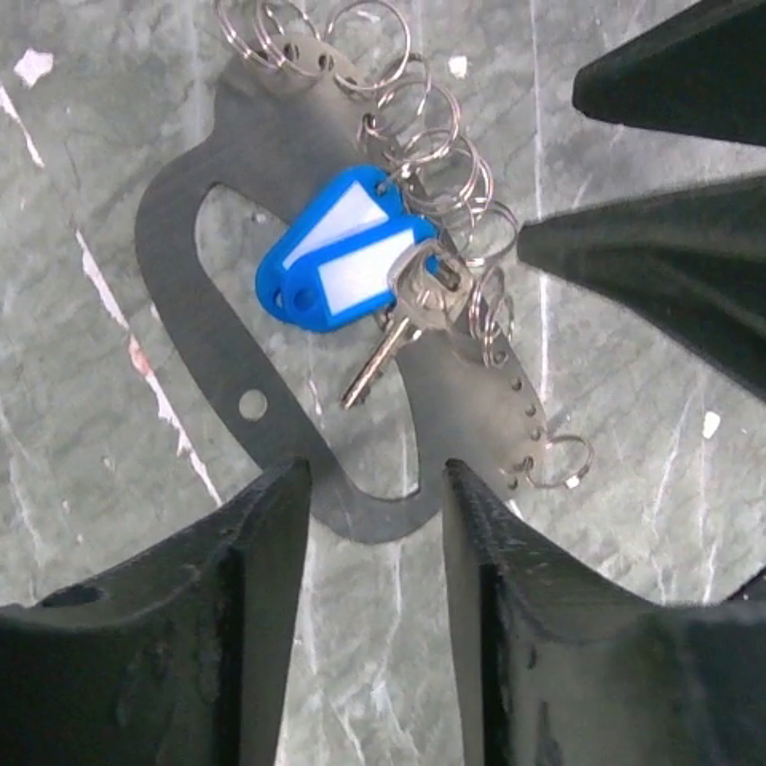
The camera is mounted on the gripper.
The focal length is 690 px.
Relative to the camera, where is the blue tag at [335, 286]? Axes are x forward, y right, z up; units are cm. (18.5, -1.8, 2.7)
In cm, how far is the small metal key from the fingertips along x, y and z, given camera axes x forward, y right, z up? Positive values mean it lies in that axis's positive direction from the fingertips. (5.3, 1.6, 4.9)
